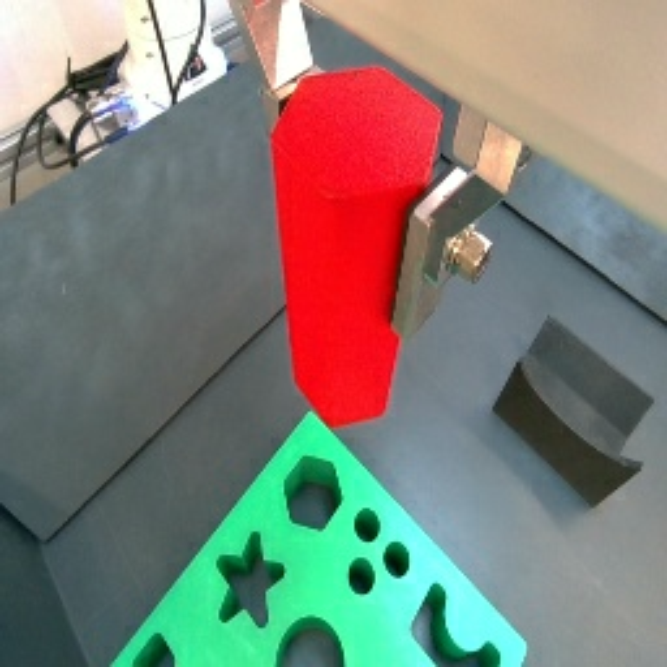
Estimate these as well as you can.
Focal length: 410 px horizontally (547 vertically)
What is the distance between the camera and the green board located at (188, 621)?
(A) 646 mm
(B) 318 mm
B
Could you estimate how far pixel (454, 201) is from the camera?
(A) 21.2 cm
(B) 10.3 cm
B
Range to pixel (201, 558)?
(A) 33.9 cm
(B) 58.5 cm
A
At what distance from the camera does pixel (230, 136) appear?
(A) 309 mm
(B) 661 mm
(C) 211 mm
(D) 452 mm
D
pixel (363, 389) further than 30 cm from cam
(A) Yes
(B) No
B
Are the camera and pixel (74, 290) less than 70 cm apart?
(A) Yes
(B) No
A
